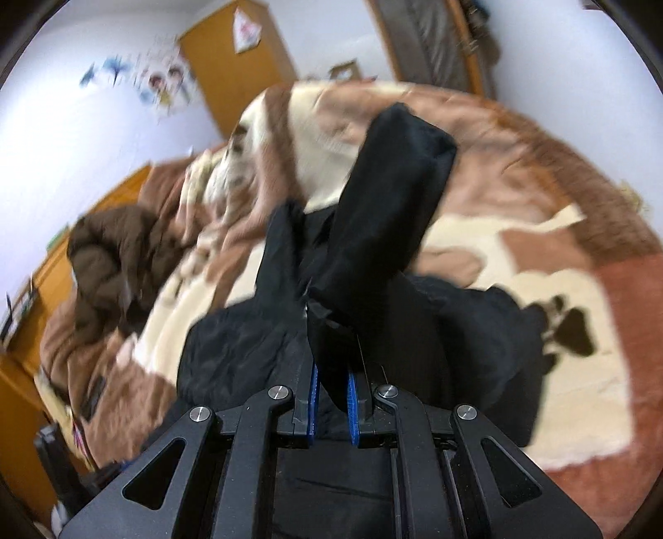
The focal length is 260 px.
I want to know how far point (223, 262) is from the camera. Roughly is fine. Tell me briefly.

About 618 mm.

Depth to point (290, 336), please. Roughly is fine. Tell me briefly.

Around 327 mm.

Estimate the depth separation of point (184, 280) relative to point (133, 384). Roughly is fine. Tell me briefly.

Looks like 174 mm.

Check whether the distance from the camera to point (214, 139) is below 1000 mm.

no

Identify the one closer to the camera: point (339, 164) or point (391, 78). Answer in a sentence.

Point (339, 164) is closer to the camera.

